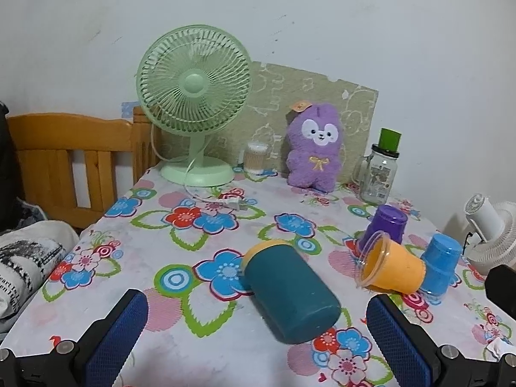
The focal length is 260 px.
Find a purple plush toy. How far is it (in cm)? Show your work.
Position in the image: (315, 146)
Edges: (289, 146), (341, 148)
Apparent size = sqrt((341 - 289)^2 + (148 - 146)^2) = 52 px
Actual size ≈ 12.7 cm
Depth = focal length * actual size / apparent size = 260 * 12.7 / 52 = 63.5 cm
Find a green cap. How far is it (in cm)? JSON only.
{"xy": [389, 141], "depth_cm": 54.4}
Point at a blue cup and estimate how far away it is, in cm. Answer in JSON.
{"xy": [439, 264], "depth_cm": 29.6}
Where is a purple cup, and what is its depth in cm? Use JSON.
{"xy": [387, 222], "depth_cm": 35.7}
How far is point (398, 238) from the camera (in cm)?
36.0
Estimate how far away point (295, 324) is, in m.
0.214
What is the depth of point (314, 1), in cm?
49.8
